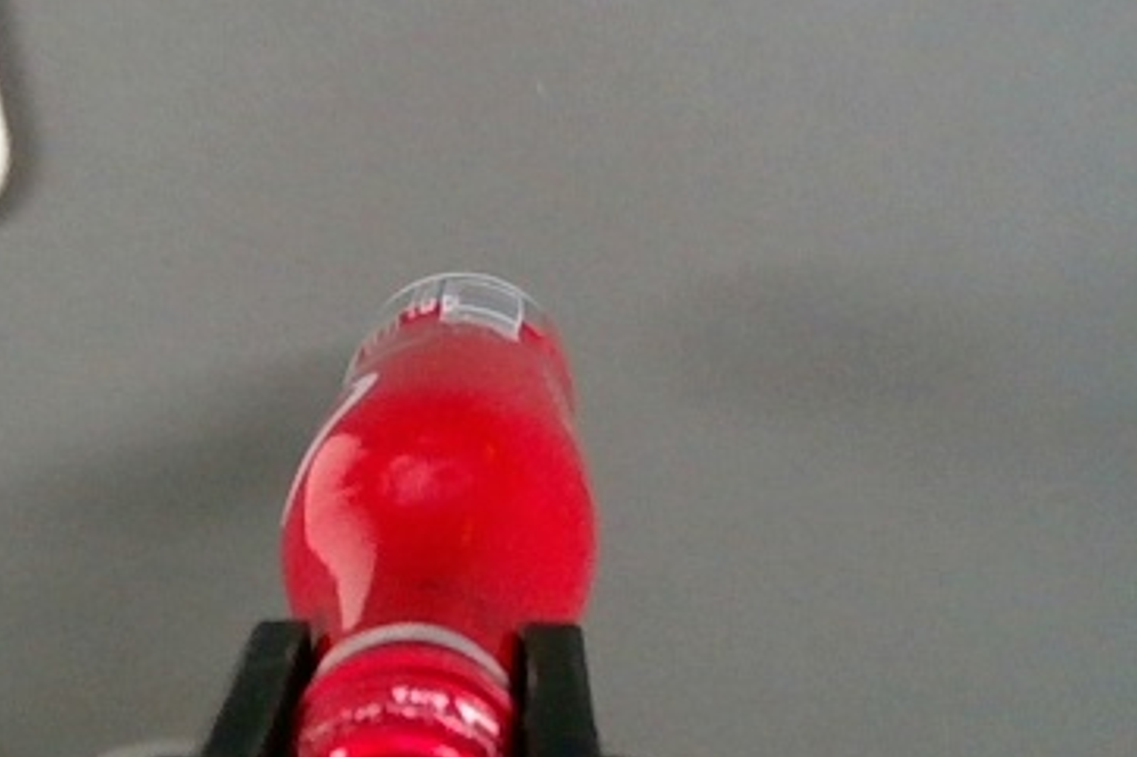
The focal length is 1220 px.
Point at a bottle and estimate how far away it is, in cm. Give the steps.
Position in the image: (438, 532)
Opposite edges: (291, 609), (577, 615)
Span in pixels = sqrt((577 - 291)**2 + (615 - 609)**2) = 286 px
Physical span ~ 4.0 cm
Distance = focal length * physical span / span in pixels = 1220 * 4.0 / 286 = 17.1 cm
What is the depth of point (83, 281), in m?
0.46
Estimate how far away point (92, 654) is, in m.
0.49
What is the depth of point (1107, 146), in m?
0.45
